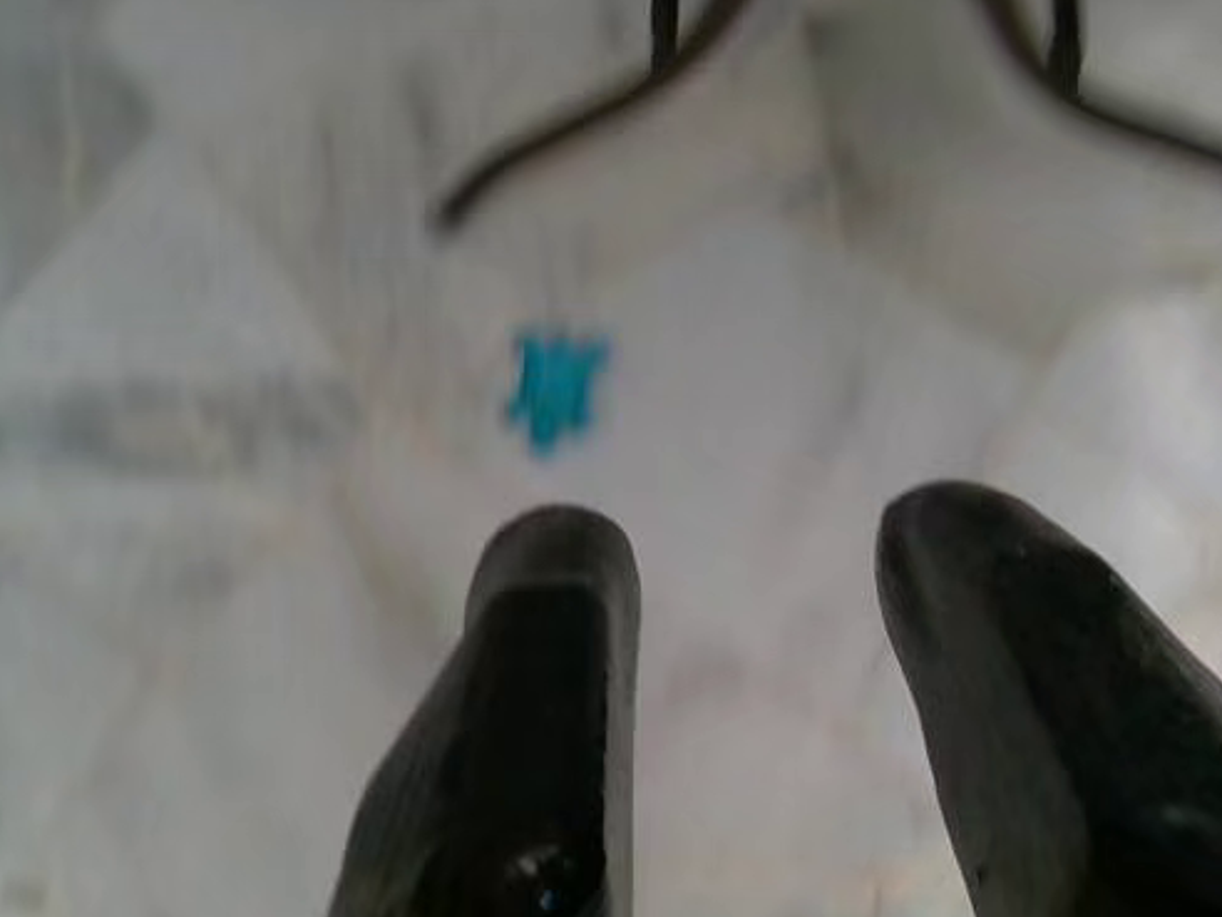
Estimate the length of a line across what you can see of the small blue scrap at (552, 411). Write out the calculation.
Actual span ≈ 9.0 cm
Endpoints: (545, 454), (565, 334)
Span in pixels = sqrt((565 - 545)^2 + (454 - 334)^2) = 122 px
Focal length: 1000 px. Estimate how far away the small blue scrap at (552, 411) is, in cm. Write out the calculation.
Distance from the camera = focal length * actual span / span in pixels = 1000 * 9.0 / 122 = 73.8 cm
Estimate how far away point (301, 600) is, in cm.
72.1
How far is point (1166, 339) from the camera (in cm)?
69.6
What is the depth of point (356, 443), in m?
0.744
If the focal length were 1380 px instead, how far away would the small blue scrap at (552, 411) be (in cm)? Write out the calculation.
Distance from the camera = focal length * actual span / span in pixels = 1380 * 9.0 / 122 = 101.8 cm
